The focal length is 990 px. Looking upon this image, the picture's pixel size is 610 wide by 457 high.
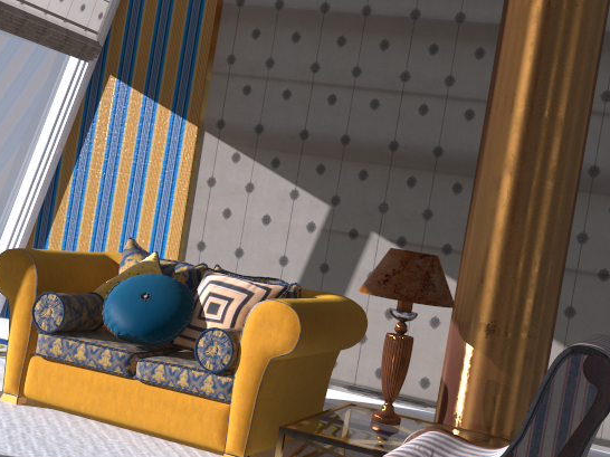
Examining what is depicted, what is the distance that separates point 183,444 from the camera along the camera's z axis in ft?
16.3

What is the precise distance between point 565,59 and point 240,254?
3142 millimetres

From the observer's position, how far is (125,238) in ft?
24.4

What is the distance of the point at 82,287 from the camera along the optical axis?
18.2 feet

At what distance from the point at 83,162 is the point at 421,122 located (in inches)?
104

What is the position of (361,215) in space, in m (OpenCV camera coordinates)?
(0.39, -0.09, 6.82)

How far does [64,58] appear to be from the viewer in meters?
32.2

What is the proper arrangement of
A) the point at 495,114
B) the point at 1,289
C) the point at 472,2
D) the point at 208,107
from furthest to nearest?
the point at 208,107, the point at 472,2, the point at 1,289, the point at 495,114

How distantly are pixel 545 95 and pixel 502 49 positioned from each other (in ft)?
1.11

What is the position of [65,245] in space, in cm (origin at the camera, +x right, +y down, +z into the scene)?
(-185, 13, 761)

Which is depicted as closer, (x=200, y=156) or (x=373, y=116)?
(x=373, y=116)

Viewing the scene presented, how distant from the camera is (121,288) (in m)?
5.16

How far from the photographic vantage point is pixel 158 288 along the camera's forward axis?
513cm

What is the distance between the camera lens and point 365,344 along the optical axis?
22.2ft

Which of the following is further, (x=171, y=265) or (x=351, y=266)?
(x=351, y=266)

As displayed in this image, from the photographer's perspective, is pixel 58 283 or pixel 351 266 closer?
pixel 58 283

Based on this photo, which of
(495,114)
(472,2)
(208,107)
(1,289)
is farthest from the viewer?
(208,107)

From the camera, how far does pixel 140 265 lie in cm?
543

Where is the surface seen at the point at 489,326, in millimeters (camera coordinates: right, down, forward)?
(868, 462, 4671)

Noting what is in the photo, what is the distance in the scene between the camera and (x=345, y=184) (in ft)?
22.5

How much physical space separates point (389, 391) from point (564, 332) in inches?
88.1

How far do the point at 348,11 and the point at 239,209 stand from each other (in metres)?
1.59

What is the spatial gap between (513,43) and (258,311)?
176cm
